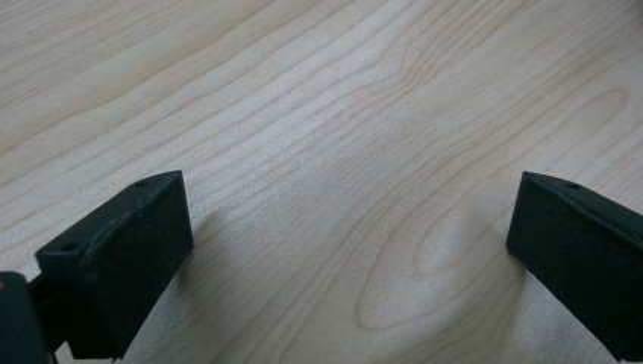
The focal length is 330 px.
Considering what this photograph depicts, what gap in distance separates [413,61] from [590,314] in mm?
95

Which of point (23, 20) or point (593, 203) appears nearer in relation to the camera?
point (593, 203)

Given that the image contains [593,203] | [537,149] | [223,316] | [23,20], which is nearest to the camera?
[593,203]

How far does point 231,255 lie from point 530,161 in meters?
0.099

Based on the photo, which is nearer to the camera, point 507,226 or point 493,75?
point 507,226

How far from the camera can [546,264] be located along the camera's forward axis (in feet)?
0.245

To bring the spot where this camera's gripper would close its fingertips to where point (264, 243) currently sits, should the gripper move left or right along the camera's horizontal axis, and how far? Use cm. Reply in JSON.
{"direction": "left", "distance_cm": 2.6}

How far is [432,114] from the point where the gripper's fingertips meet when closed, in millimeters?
43

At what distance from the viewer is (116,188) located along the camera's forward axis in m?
0.103

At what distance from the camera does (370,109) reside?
4.54 inches

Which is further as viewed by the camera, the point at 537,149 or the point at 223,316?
the point at 537,149

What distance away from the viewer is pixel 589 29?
0.131 meters

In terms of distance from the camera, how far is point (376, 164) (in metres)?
0.107

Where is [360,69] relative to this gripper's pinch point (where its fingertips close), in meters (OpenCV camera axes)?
(0.005, -0.050, 0.009)

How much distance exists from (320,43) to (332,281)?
0.089m

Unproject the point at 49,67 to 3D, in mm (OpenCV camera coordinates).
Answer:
(-103, -43, 123)

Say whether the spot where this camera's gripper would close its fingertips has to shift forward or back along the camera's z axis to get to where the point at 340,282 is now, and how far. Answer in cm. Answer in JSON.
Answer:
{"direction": "back", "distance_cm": 2.2}

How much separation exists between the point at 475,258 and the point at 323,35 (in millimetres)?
98

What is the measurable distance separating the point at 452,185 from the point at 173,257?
8.2cm

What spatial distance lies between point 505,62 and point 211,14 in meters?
0.118

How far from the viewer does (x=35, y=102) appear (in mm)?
116

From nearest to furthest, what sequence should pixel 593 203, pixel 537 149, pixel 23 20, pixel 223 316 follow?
pixel 593 203 → pixel 223 316 → pixel 537 149 → pixel 23 20

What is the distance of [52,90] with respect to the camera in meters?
0.119

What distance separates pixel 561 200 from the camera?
0.069 meters

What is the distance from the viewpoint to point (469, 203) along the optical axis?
0.101 m

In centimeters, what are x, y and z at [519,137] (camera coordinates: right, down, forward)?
(6.7, -1.5, 11.1)

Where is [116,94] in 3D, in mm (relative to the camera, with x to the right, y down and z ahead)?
(-74, -32, 118)
